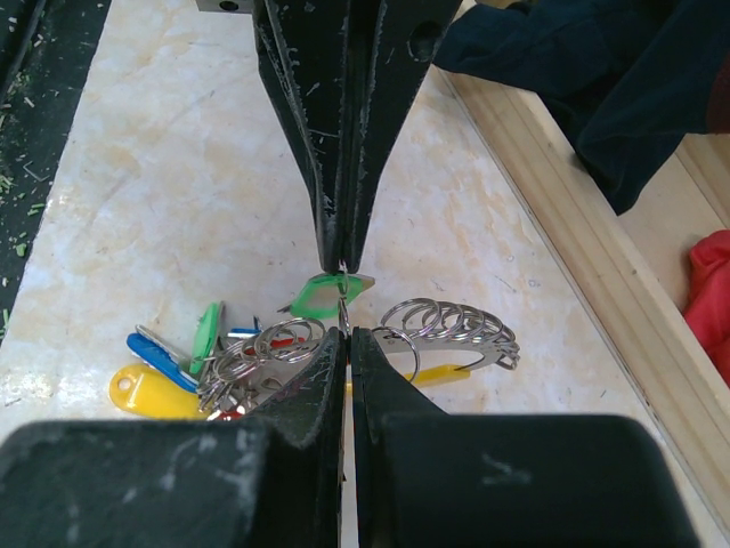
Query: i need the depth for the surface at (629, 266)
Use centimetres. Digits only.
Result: 29.5
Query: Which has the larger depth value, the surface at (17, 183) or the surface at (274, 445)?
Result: surface at (17, 183)
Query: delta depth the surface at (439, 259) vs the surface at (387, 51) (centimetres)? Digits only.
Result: 20.3
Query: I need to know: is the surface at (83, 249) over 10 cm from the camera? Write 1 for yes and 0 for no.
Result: 1
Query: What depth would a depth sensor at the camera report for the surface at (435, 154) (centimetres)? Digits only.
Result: 33.7
